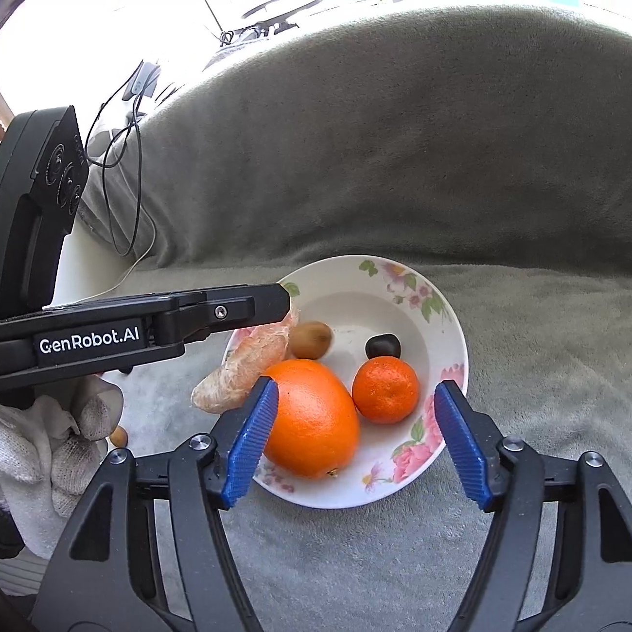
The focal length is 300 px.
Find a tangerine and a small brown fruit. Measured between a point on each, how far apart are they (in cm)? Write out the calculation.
Tangerine: pixel (385, 389), depth ≈ 16.4 cm
Small brown fruit: pixel (309, 338), depth ≈ 20.4 cm
Difference across the image ≈ 5.4 cm
Depth difference = 20.4 - 16.4 = 4.0 cm
Total distance = √(difference across the image² + depth difference²) = √(5.4² + 4.0²) = 6.7 cm
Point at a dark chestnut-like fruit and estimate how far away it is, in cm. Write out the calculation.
Location: (382, 345)
Opposite edges: (365, 347), (401, 345)
Apparent span = √((401 - 365)² + (347 - 345)²) = 36 px
Real span ≈ 2.4 cm
Distance from the camera = focal length · real span / apparent span = 300 · 2.4 / 36 = 20.0 cm
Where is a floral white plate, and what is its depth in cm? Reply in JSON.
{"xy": [352, 287], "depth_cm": 22.7}
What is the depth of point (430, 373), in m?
0.178
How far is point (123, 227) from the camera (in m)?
0.359
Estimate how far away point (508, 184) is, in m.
0.174
